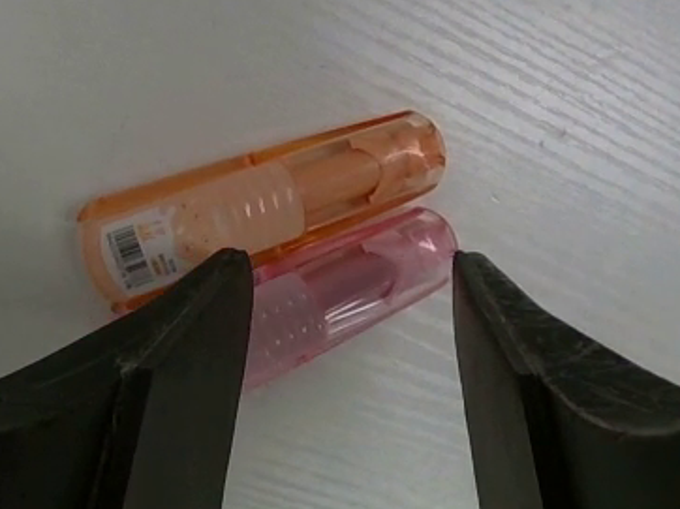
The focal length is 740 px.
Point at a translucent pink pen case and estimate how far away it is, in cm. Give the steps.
Location: (339, 286)
Edges: (315, 245), (361, 332)
Size in pixels = √((361 - 315)² + (332 - 245)²) = 98 px
Real size ≈ 2.3 cm
Depth = focal length × real size / size in pixels = 740 × 2.3 / 98 = 17.4 cm
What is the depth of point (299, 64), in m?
0.177
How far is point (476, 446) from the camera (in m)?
0.117
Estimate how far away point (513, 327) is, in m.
0.099
